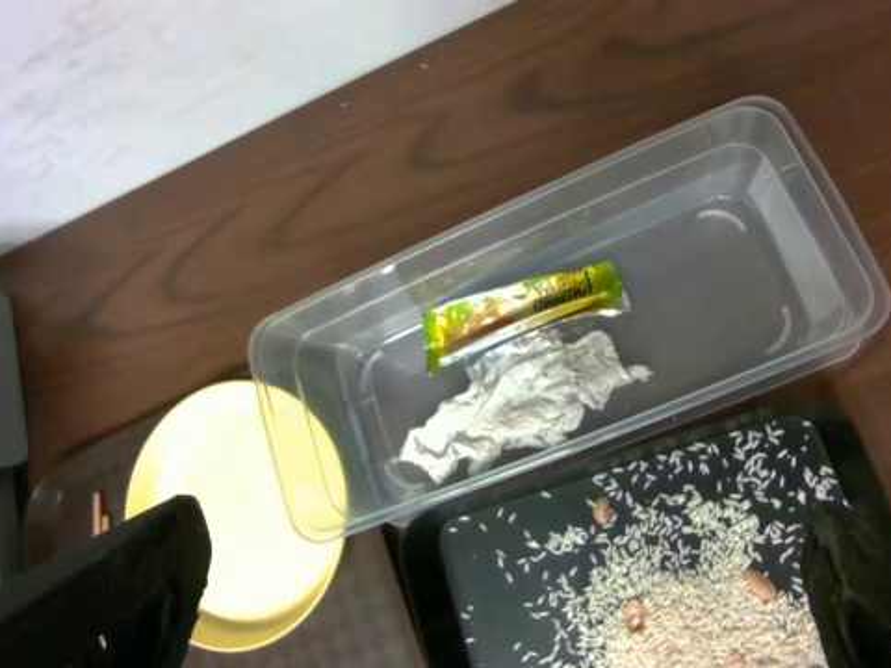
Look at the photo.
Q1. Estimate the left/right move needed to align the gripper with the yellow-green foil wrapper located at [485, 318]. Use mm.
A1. Looks like 10 millimetres left.

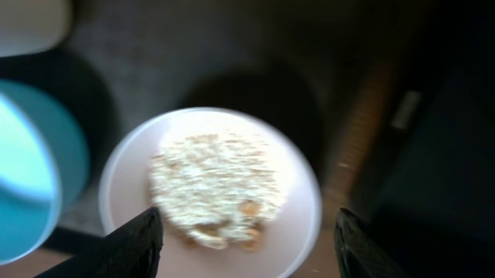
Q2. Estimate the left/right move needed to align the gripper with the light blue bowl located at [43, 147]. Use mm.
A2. Looks like 107 millimetres left.

